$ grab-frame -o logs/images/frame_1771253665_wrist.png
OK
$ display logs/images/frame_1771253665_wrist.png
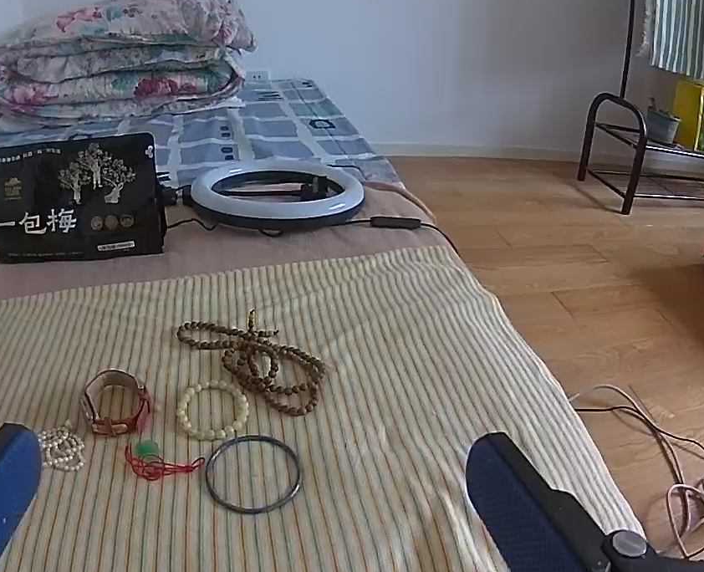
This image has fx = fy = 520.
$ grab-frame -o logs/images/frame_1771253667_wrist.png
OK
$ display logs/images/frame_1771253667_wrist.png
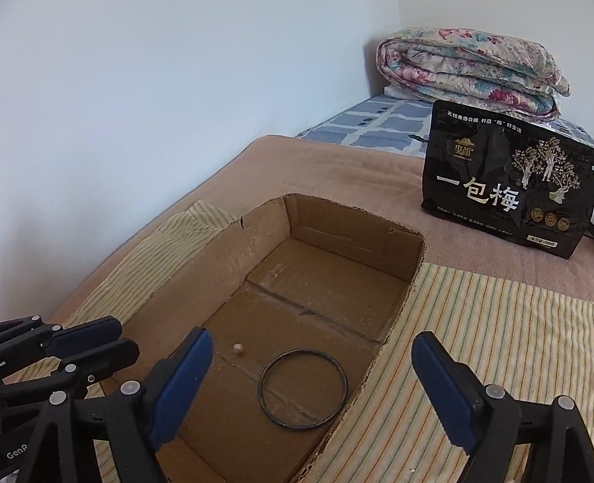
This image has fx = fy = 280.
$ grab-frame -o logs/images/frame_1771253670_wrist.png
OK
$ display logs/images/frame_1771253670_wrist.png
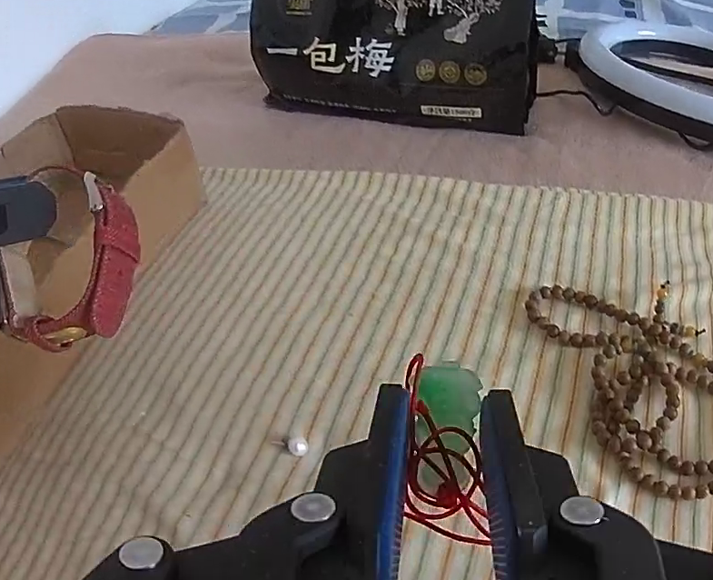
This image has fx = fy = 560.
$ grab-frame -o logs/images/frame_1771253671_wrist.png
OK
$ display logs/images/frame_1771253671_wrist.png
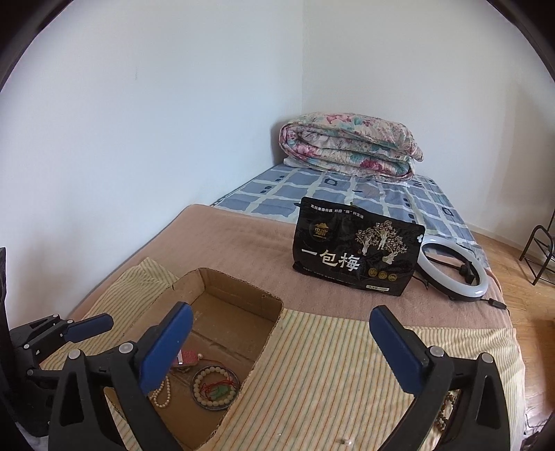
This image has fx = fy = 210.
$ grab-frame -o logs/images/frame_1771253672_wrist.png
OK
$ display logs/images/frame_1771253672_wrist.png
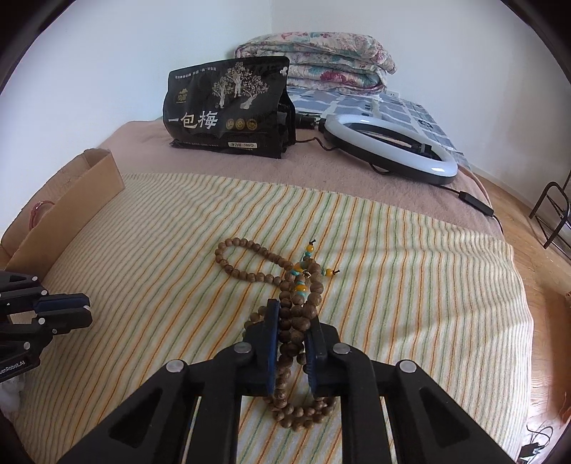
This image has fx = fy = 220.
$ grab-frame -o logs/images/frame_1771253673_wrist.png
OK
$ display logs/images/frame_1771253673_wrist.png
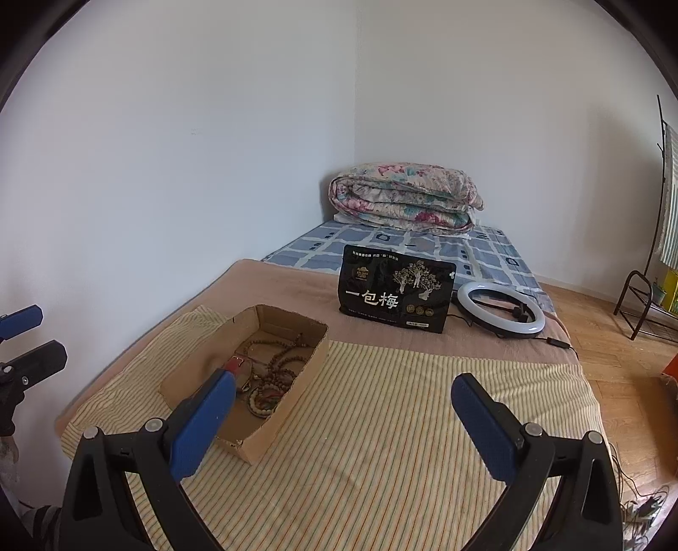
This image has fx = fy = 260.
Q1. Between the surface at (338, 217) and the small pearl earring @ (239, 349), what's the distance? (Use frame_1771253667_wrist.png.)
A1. Somewhere around 6.3 inches.

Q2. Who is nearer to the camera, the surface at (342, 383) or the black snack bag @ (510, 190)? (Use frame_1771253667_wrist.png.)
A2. The surface at (342, 383) is closer to the camera.

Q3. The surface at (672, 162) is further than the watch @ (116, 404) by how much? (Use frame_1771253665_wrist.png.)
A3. Depth difference is 67.1 inches.

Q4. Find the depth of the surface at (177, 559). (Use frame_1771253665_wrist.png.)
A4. Roughly 11.1 inches from the viewpoint.

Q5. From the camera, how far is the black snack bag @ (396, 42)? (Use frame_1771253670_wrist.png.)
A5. That's 15.8 inches.

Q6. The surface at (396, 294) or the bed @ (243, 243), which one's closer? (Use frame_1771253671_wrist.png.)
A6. The closer one is the surface at (396, 294).

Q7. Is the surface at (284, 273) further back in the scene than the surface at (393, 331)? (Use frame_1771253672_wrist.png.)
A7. Yes.

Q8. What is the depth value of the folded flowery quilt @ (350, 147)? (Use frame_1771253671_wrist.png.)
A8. The camera is 37.6 inches from the folded flowery quilt @ (350, 147).

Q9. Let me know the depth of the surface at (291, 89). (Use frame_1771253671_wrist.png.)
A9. The camera is 43.0 inches from the surface at (291, 89).

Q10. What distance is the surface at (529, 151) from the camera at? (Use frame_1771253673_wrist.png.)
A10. Roughly 44.4 inches from the viewpoint.

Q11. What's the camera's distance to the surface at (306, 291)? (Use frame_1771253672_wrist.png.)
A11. Close to 5.1 inches.

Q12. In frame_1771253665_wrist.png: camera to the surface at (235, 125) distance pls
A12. Roughly 45.2 inches from the viewpoint.

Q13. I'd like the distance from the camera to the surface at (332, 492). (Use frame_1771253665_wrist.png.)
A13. Close to 13.6 inches.

